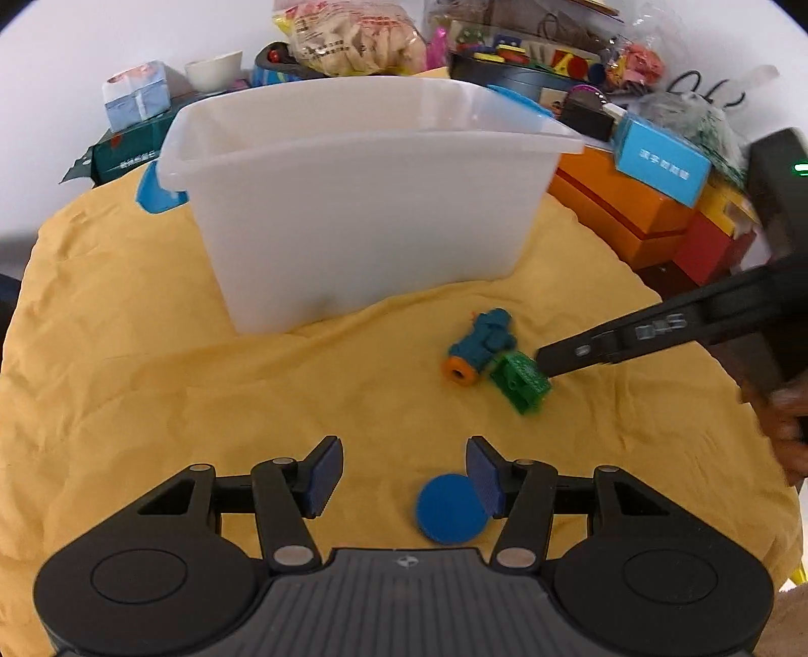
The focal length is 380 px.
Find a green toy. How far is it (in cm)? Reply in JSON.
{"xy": [520, 381], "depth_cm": 22.8}
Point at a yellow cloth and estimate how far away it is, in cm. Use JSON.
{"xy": [126, 364], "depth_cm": 21.4}
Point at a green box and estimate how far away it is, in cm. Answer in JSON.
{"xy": [126, 156], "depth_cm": 37.0}
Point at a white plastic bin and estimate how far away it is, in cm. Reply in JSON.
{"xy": [353, 217], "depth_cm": 20.2}
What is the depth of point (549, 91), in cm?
48.6
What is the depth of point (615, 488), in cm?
8.2
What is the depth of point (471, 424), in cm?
22.6
